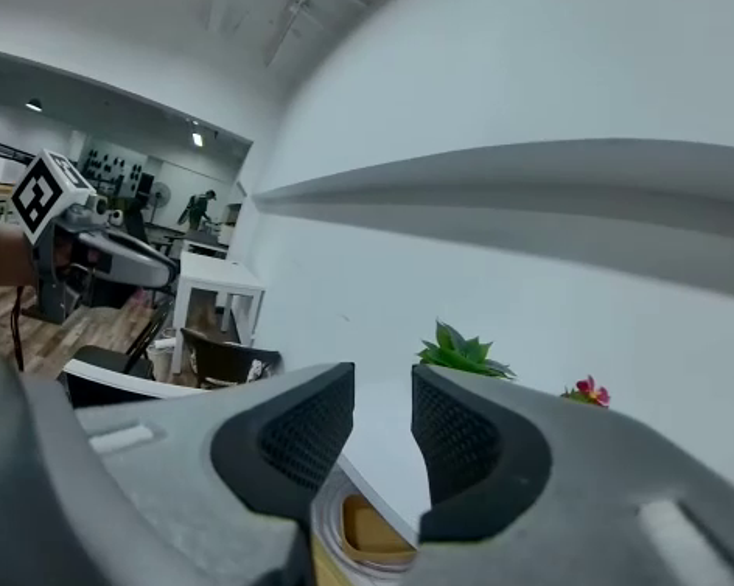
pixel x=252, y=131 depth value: 2288 mm.
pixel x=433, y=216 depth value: 602 mm.
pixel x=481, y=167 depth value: 406 mm.
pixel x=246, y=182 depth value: 2458 mm.
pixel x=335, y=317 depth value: 929 mm.
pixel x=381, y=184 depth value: 745 mm.
